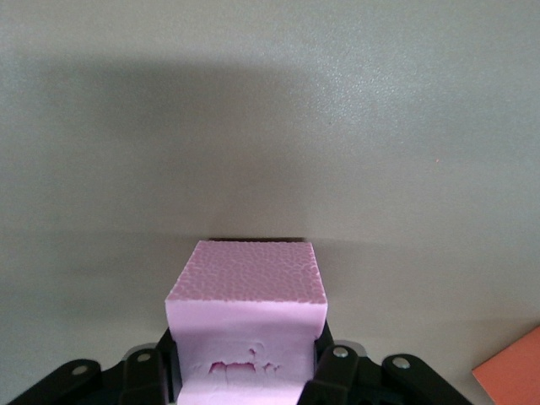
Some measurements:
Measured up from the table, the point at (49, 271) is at 0.000m.
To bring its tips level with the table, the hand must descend 0.028m.
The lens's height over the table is 0.165m.
